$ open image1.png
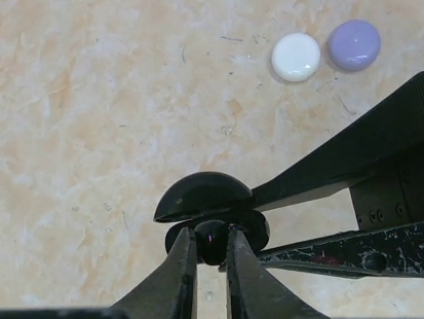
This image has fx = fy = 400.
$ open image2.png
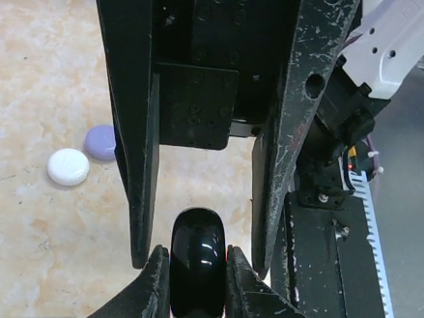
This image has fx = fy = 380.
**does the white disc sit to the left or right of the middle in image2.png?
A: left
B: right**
A: left

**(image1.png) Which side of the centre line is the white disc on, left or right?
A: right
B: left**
A: right

